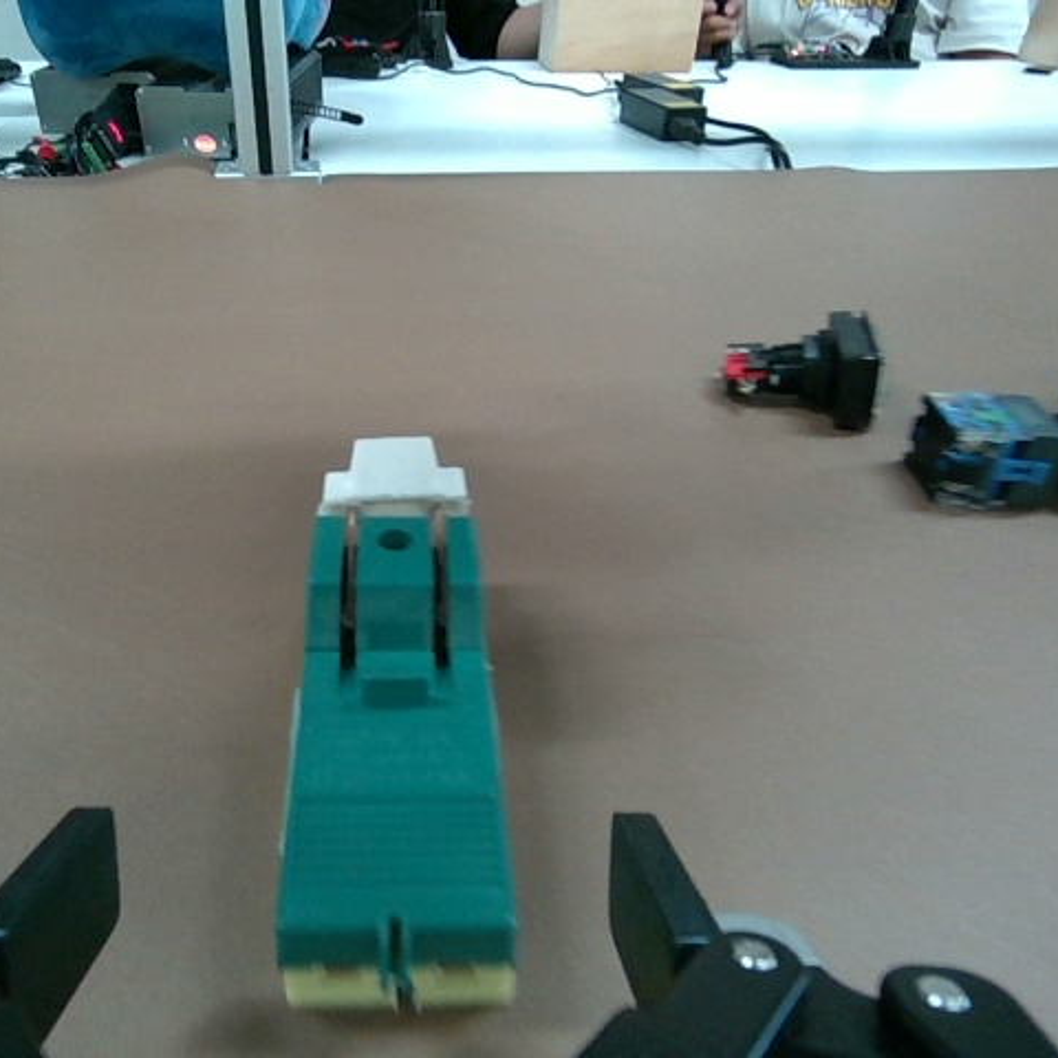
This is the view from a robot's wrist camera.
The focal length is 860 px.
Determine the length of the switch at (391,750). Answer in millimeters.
141 mm
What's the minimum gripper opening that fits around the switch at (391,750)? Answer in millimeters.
44 mm
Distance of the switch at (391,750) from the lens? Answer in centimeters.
17.9 cm
